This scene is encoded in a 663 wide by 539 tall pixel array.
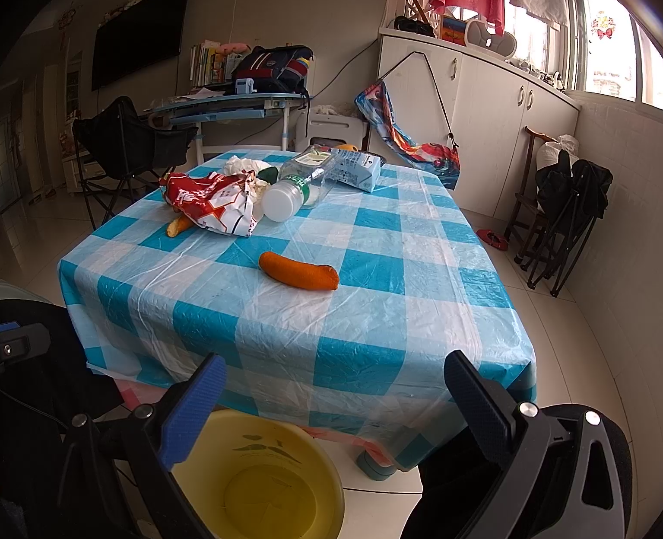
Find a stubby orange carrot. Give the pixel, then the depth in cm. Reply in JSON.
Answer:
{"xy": [298, 276], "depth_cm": 19.9}

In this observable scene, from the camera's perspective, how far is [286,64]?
95.7 cm

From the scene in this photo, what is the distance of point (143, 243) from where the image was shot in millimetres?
239

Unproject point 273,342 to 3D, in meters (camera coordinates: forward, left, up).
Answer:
(0.167, 0.038, -0.048)

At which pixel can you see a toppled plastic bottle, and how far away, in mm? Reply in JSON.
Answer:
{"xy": [298, 183], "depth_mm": 282}

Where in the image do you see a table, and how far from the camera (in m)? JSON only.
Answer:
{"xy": [378, 337], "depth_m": 0.167}

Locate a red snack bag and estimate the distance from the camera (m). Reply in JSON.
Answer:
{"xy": [214, 201], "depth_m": 0.242}

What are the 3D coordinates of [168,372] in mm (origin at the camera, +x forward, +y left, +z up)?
(250, 191, -118)

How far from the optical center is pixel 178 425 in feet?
0.205

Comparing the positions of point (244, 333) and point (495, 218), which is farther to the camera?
point (495, 218)

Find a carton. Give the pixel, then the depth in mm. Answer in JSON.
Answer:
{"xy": [356, 168], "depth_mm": 378}

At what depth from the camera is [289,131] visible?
4.467 ft

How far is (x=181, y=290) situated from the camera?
7.37 inches

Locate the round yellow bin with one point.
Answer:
[265, 488]

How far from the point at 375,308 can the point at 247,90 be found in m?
1.198

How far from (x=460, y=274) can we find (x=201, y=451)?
38.8 centimetres

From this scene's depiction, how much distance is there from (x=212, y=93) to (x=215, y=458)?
161.1 cm

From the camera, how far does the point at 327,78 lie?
127.6 cm

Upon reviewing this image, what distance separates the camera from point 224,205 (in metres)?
0.242

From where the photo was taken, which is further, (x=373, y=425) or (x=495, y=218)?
(x=495, y=218)

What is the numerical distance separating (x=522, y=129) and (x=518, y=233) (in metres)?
0.623

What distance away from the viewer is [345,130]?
4.097 feet
